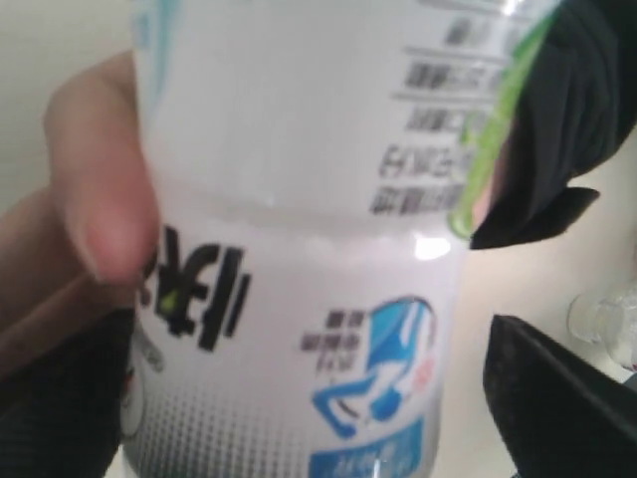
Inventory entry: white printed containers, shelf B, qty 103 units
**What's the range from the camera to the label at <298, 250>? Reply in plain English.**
From the lens, the label at <298, 250> is about 7.1 centimeters away.

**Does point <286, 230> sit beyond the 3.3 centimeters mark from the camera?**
Yes.

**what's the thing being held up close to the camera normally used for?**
Holding a liquid or similar product

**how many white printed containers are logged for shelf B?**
The entry lists 103 units.

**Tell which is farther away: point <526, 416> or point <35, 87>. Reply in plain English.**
As for point <526, 416> and point <35, 87>, the farther away is point <35, 87>.

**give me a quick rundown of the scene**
A hand on the left is holding a white printed container right up to the camera, so it's a bit blurry. Dark gripper-like parts show at the lower corners and there's something black at the upper right. A clear object sits at the right edge on a pale surface.

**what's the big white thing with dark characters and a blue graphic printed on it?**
It's a white bottle-like container with a printed label.

